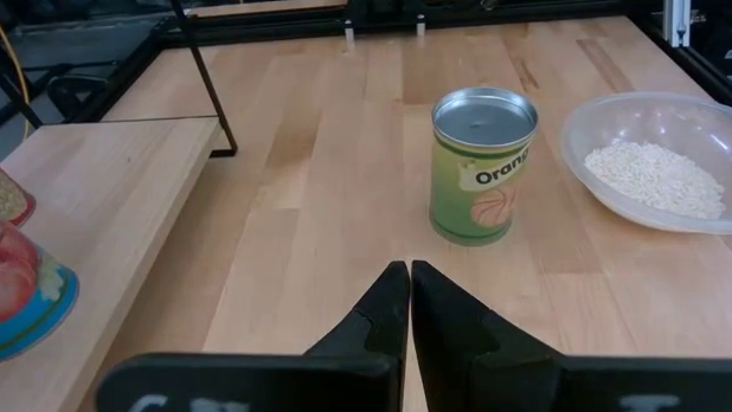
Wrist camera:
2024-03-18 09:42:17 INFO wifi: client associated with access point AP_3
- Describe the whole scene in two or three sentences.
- A green can with a silver top stands on a light wooden surface, near a translucent bowl holding white grains. On the left is a raised wooden shelf with colourful containers partly in view. Dark gripper fingers reach in from the bottom, and a black frame runs along the back.
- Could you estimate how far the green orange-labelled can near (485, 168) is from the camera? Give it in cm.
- 24 cm
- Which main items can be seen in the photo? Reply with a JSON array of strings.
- ["green can", "translucent bowl of white grains", "wooden table", "raised wooden shelf", "partly visible colourful containers", "black gripper fingers", "black frame"]
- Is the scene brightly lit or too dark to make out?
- Brightly lit
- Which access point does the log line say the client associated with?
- AP_3
